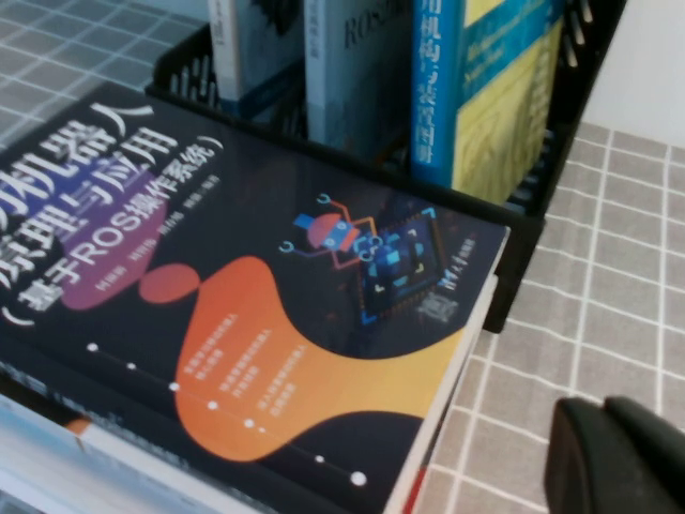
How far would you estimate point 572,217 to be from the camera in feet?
1.597

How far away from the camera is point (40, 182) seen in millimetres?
320

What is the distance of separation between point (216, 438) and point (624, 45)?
46.8cm

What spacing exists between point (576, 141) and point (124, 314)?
430mm

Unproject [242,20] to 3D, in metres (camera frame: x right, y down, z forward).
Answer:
(-0.065, -0.166, 0.434)

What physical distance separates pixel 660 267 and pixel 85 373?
38.4 centimetres

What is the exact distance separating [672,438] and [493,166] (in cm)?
35.5

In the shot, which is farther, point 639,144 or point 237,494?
point 639,144

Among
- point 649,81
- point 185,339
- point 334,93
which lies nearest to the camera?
point 185,339

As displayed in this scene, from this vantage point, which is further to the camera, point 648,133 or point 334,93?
point 648,133

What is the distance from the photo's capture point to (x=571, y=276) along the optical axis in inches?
17.39

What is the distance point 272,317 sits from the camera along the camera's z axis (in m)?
0.272

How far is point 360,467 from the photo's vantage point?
0.229 m

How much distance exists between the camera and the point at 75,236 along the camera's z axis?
29.8cm

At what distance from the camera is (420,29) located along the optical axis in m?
0.318

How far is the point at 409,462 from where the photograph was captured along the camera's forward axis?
0.231 m

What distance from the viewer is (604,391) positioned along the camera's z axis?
1.235ft

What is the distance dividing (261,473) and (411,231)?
0.448ft

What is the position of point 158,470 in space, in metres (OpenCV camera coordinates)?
(-0.067, 0.074, 0.243)

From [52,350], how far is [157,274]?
0.172 ft

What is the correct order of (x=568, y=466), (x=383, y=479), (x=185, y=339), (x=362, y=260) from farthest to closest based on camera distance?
(x=362, y=260) > (x=185, y=339) > (x=383, y=479) > (x=568, y=466)

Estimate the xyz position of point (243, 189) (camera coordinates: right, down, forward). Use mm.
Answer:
(-49, -41, 326)
